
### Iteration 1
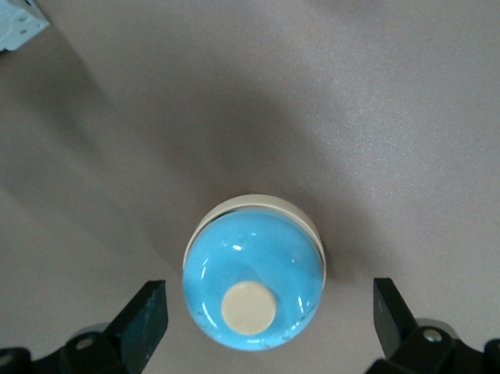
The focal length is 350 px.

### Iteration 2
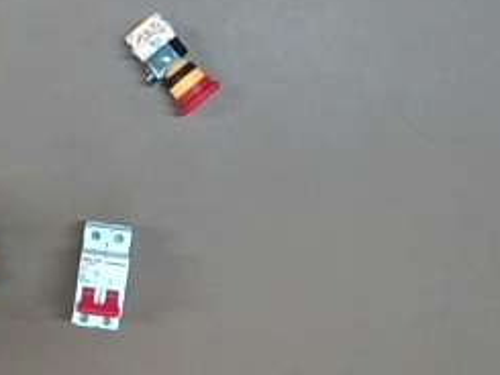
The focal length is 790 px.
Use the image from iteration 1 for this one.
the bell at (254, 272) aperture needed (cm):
6
